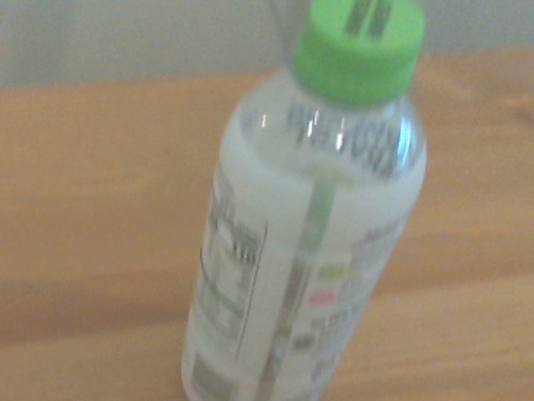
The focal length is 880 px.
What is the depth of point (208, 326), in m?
0.323
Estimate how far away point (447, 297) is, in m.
0.416
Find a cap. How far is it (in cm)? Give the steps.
Location: (359, 44)
Edge pixels: (304, 25), (416, 58)
Span in the image = √((416 - 304)² + (58 - 25)²) = 117 px
Real span ≈ 3.2 cm
Distance = focal length · real span / span in the image = 880 · 3.2 / 117 = 24.1 cm
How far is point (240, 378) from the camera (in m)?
0.331
